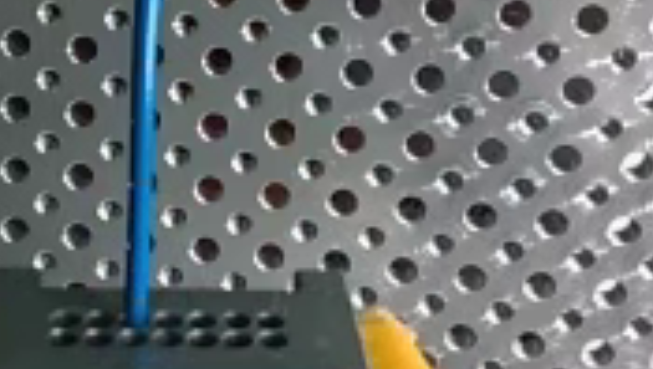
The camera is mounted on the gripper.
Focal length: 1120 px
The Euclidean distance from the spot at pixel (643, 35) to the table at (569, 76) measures 2.2 centimeters.
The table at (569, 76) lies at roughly 32.7 centimeters from the camera.
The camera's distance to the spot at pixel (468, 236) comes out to 34.3 centimeters.
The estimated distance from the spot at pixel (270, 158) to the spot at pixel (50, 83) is 6.9 centimeters.
